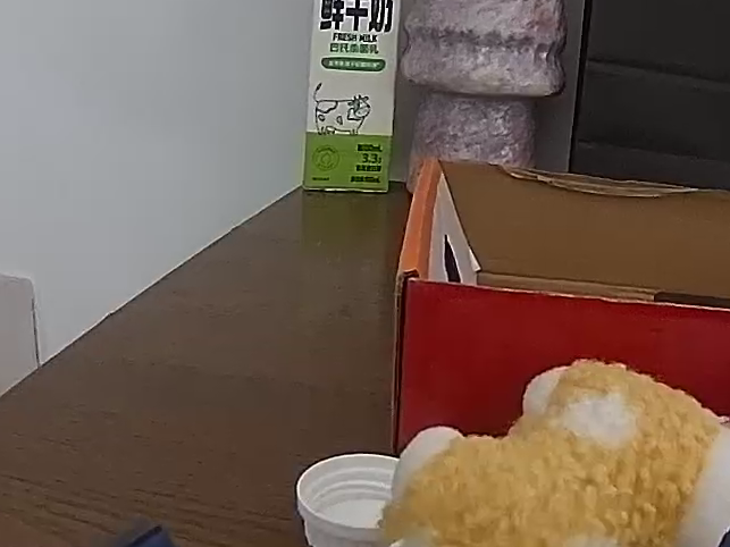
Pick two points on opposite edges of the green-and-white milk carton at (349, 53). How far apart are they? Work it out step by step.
Real span ≈ 7.1 cm
Edges: (311, 51), (396, 57)
Apparent span = sqrt((396 - 311)^2 + (57 - 51)^2) = 85 px
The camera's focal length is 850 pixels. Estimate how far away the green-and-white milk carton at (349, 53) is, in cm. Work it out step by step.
Depth = focal length * real span / apparent span = 850 * 7.1 / 85 = 71.0 cm
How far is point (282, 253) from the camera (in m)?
0.530
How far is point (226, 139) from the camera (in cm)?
81.6
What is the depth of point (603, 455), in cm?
20.2
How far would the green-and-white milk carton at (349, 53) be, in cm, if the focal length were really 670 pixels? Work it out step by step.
Depth = focal length * real span / apparent span = 670 * 7.1 / 85 = 56.0 cm
